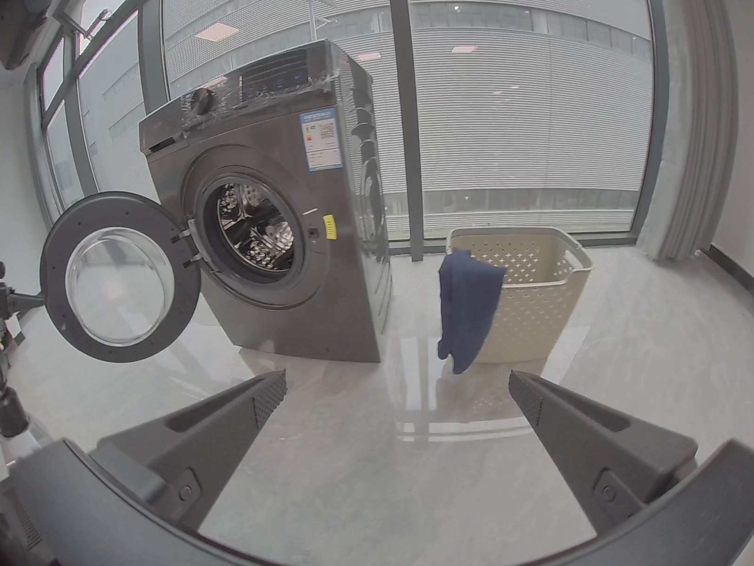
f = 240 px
Question: To grasp the blue cloth @ (470, 283), what opening width is needed, in centimetres? Leave out the unit.
Answer: 11.9

